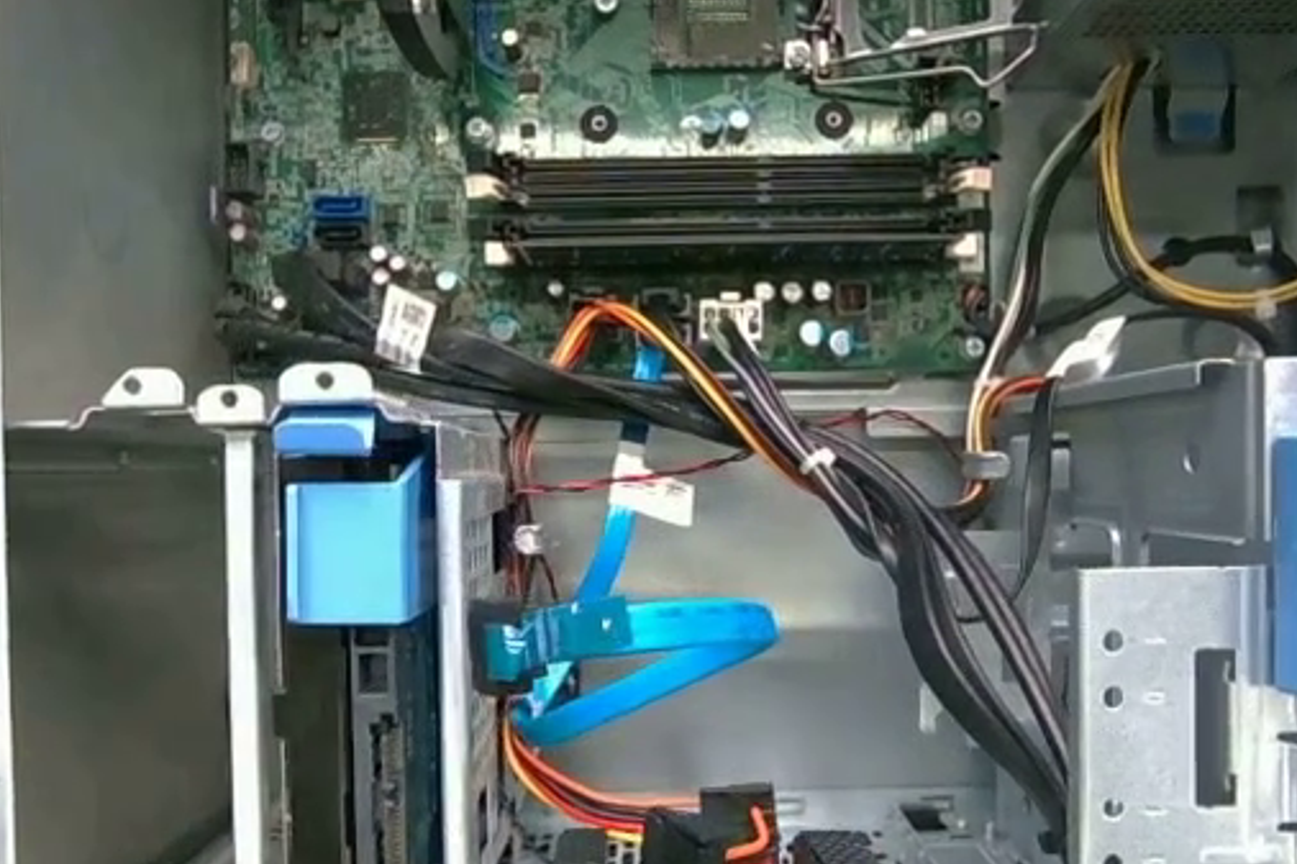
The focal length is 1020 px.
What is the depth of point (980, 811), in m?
0.339
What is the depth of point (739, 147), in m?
0.323
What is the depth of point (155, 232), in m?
0.276
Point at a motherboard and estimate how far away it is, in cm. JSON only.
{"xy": [524, 96], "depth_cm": 32.4}
